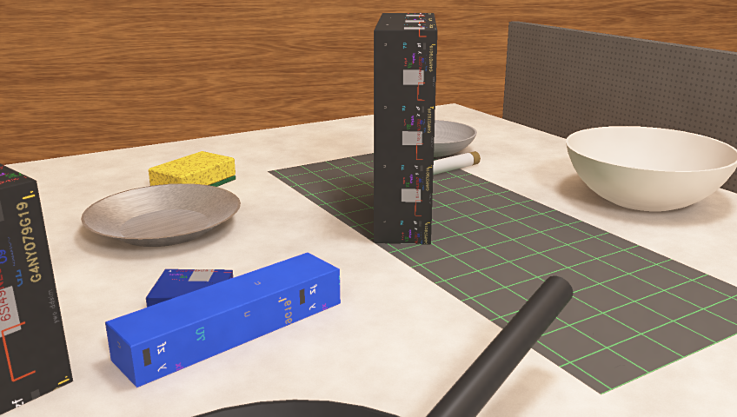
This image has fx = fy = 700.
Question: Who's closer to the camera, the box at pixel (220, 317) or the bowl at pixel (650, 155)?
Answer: In the comparison between the box at pixel (220, 317) and the bowl at pixel (650, 155), the closer to the camera is the box.

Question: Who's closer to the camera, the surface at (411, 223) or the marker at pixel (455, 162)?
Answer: In the comparison between the surface at (411, 223) and the marker at pixel (455, 162), the closer to the camera is the surface at (411, 223).

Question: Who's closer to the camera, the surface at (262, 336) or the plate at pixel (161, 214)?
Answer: In the comparison between the surface at (262, 336) and the plate at pixel (161, 214), the closer to the camera is the surface at (262, 336).

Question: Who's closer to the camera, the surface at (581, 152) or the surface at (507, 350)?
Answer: In the comparison between the surface at (581, 152) and the surface at (507, 350), the closer to the camera is the surface at (507, 350).

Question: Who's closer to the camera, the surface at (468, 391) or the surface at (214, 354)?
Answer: In the comparison between the surface at (468, 391) and the surface at (214, 354), the closer to the camera is the surface at (468, 391).

